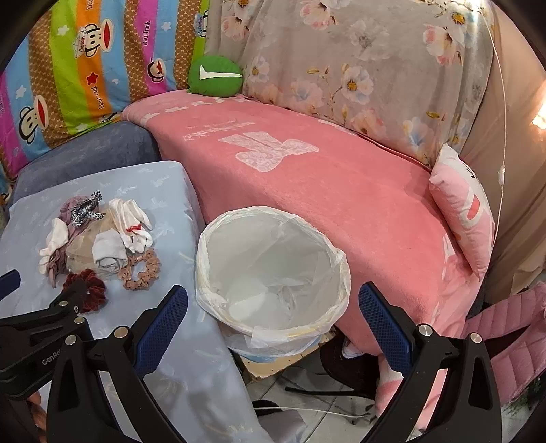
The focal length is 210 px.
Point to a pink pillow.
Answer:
(461, 204)

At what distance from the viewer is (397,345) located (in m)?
0.068

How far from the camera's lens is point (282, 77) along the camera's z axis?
90.7 centimetres

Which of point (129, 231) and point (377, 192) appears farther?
point (377, 192)

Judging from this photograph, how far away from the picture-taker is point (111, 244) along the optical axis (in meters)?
0.240

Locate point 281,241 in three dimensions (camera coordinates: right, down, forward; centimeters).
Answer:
(1.4, 2.5, 44.6)

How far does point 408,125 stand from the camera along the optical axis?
0.670 metres

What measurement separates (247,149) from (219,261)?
0.304 m

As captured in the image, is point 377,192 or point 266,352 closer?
point 266,352

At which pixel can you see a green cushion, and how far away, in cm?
(215, 76), 97.9 cm

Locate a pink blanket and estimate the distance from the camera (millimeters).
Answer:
(307,170), 512 millimeters

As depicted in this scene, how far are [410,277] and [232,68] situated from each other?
1375mm

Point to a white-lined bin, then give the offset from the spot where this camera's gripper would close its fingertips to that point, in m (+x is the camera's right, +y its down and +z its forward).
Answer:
(273,269), offset (-0.003, 0.060, 0.369)

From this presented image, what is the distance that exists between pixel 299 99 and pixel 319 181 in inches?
28.13

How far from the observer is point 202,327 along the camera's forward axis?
0.244m

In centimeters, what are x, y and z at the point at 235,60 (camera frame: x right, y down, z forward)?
(-24.7, -106.7, 100.0)

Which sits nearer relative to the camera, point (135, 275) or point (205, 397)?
point (205, 397)

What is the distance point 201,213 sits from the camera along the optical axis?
1.907 ft

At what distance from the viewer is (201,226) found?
564 mm

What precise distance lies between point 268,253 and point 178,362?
0.308 m

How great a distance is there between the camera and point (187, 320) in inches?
9.70
